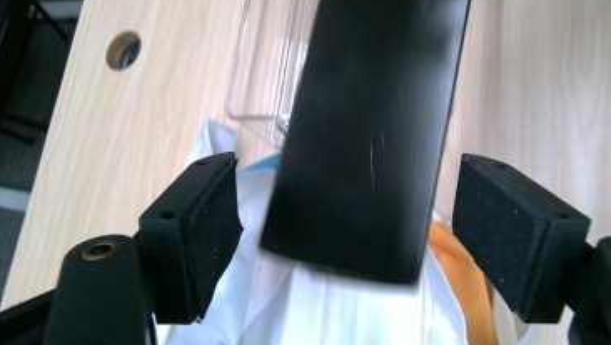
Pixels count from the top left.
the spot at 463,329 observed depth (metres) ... 0.197
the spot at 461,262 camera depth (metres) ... 0.234
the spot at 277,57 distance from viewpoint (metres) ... 0.353
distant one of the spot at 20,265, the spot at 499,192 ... spot at 20,265
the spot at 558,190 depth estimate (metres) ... 0.249
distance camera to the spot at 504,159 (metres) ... 0.265
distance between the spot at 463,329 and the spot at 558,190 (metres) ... 0.130
